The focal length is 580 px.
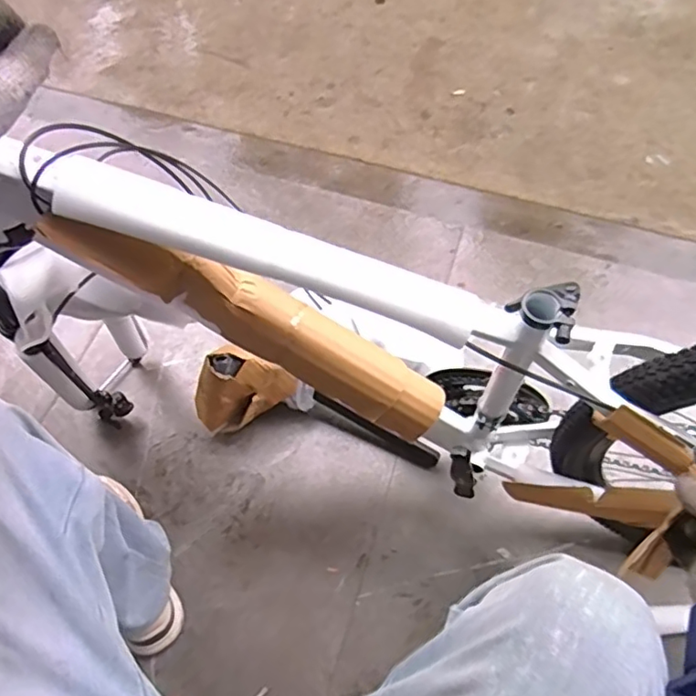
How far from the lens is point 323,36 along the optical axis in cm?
190.4

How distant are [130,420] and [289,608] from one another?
41.4cm

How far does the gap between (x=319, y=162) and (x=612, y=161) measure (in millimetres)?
829

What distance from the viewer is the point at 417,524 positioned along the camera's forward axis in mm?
920

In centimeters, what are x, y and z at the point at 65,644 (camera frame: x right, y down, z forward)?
(-22.0, 23.1, 45.3)

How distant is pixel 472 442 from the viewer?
766 mm

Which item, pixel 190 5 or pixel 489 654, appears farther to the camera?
pixel 190 5

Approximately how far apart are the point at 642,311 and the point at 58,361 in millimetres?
1125

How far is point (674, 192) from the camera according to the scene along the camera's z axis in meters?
1.577

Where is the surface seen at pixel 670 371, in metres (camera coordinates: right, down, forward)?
(0.285, 0.021, 0.512)

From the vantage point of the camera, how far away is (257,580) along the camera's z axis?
880 millimetres

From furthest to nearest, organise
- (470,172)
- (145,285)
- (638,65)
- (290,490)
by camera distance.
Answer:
(638,65) > (470,172) > (290,490) > (145,285)

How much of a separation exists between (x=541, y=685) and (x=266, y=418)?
26.70 inches

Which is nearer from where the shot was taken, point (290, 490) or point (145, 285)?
point (145, 285)

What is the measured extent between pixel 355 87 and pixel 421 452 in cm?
128.6

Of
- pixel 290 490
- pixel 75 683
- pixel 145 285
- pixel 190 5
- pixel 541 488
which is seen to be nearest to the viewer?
pixel 75 683

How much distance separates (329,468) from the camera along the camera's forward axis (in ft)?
3.138

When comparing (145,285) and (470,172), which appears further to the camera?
(470,172)

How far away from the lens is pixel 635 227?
152.6 centimetres

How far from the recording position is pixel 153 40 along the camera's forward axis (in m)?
1.858

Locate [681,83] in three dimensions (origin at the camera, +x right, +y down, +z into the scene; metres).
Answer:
(1.037, -0.822, 1.804)

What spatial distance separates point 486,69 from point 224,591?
164.8 centimetres

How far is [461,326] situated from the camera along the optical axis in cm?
52.8
